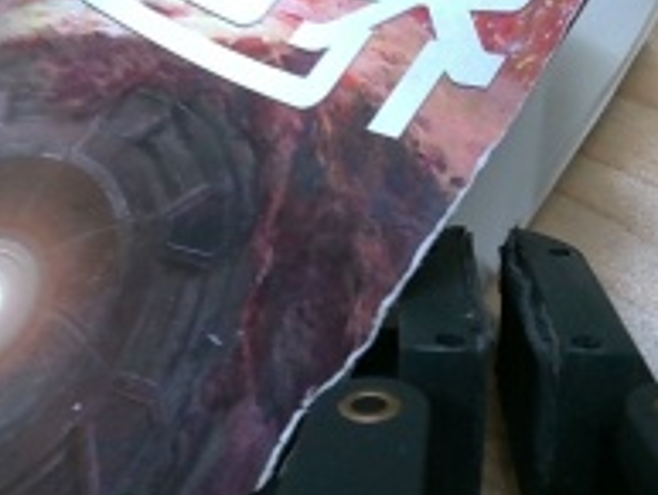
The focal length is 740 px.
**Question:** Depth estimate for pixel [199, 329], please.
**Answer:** 0.089 m

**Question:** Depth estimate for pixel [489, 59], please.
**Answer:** 0.081 m

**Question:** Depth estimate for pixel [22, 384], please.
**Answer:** 0.099 m

